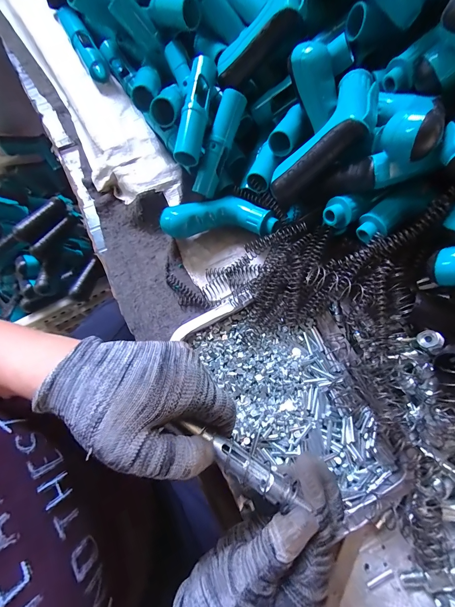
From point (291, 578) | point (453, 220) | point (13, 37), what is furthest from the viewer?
point (13, 37)

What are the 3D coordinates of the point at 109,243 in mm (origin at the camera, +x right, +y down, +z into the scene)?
(-160, -81, 379)

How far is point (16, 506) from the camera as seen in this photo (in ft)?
0.653

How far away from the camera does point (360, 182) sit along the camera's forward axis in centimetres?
27.6

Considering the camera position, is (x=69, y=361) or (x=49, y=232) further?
(x=49, y=232)

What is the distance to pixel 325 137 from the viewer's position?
0.273m

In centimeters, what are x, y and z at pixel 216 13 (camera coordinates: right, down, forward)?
(-1.4, -35.6, 34.3)

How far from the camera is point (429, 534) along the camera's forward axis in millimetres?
276

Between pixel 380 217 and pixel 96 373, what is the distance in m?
0.289

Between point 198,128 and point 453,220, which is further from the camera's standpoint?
point 198,128

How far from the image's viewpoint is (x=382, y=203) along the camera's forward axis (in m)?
0.288

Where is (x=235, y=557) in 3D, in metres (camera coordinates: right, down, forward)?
(0.005, 0.165, 0.181)

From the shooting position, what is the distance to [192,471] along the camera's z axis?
0.166 metres

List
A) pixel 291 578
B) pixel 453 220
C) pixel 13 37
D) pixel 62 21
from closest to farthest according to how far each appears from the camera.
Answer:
pixel 291 578 < pixel 453 220 < pixel 62 21 < pixel 13 37

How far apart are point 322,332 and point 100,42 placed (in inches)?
19.79

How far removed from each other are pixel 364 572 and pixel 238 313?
0.964ft

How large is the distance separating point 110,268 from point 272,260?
0.697 ft

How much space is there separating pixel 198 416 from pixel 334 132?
28.1 cm

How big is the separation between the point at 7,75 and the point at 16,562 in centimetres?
89.7

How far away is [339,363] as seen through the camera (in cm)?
30.9

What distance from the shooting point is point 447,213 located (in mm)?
261

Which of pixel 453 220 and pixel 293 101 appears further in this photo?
pixel 293 101

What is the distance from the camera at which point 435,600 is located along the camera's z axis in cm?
27.1
